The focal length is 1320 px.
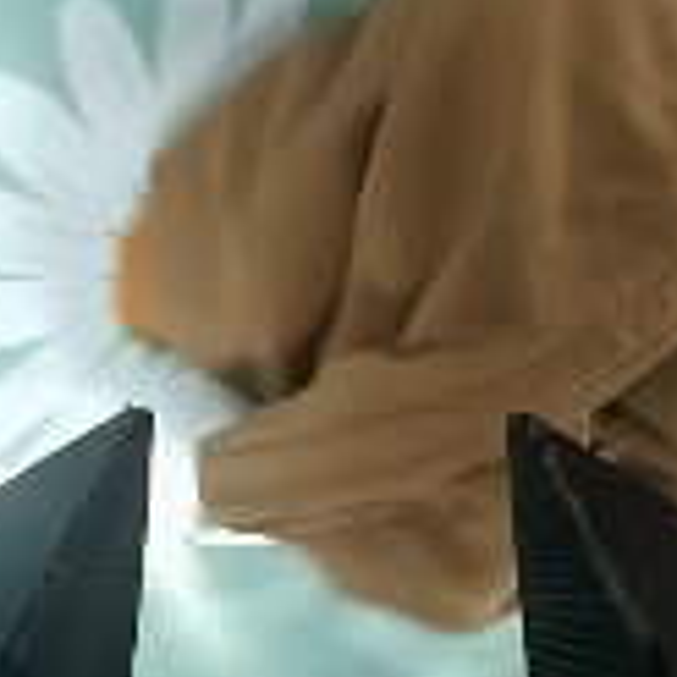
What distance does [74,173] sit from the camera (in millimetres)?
225

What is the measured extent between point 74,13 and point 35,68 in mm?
11

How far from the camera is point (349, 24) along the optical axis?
240 millimetres

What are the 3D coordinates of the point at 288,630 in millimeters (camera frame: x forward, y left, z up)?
(314, 12, -68)

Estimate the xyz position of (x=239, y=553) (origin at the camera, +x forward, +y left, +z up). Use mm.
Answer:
(292, 22, -47)

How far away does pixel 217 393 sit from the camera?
26.3 cm

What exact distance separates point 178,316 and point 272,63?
0.166 feet

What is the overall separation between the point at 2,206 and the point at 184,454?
0.07m

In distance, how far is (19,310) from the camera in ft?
0.75

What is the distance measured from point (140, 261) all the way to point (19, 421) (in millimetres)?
36

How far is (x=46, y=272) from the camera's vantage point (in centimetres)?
23.0

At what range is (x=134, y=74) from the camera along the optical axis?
0.23m

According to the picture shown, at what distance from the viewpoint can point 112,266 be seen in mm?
238

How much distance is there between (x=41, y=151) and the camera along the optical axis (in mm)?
220

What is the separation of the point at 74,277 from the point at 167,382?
32 millimetres

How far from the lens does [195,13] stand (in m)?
0.23

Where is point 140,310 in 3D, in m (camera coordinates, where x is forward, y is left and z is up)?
(0.245, 0.037, 0.005)

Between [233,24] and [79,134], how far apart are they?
1.35 inches
